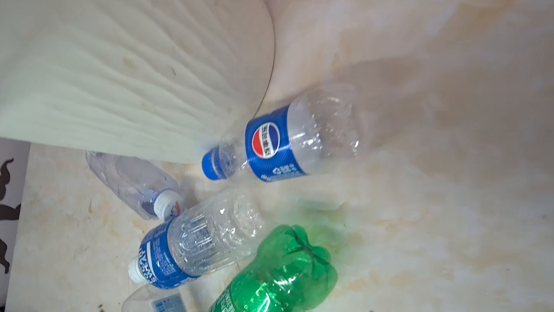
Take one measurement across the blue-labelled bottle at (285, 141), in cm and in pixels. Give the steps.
Real size ≈ 5.3 cm
Edge pixels: (270, 112), (302, 175)
Size in pixels = √((302 - 270)² + (175 - 112)²) = 71 px
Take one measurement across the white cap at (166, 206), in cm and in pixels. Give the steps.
Real size ≈ 3.2 cm
Edge pixels: (157, 216), (179, 194)
Size in pixels = √((179 - 157)² + (216 - 194)²) = 31 px
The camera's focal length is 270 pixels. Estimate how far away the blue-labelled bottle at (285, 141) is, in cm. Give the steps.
Depth = focal length × real size / size in pixels = 270 × 5.3 / 71 = 20.2 cm
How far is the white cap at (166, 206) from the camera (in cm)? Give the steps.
Depth = focal length × real size / size in pixels = 270 × 3.2 / 31 = 27.9 cm
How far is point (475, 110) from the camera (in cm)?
19.0
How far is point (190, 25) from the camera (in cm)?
18.1
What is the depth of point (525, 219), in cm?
17.0
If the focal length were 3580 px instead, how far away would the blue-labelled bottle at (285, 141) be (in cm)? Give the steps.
Depth = focal length × real size / size in pixels = 3580 × 5.3 / 71 = 267.2 cm
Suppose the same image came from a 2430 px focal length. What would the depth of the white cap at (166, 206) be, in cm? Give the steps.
Depth = focal length × real size / size in pixels = 2430 × 3.2 / 31 = 250.8 cm
